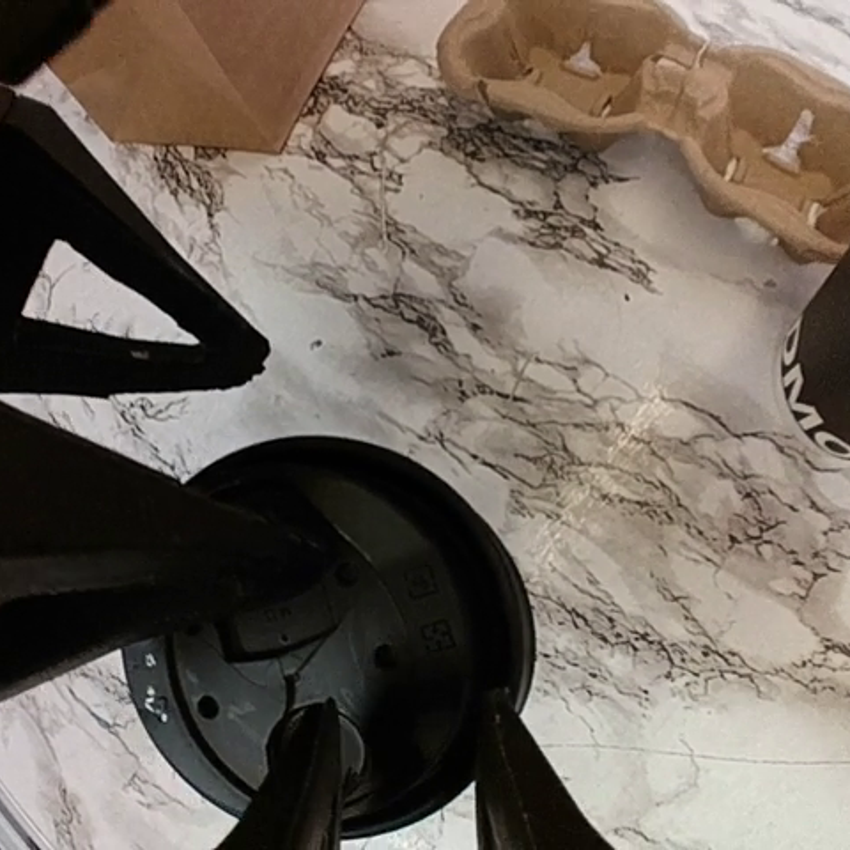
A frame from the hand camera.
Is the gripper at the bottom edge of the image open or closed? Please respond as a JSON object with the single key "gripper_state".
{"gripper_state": "open"}
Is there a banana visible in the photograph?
No, there is not.
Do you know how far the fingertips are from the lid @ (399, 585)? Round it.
3 centimeters
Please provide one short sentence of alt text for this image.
Black gripper fingers reach over a dark round lid on a marble-patterned surface, with a brown paper bag and a cardboard cup carrier nearby.
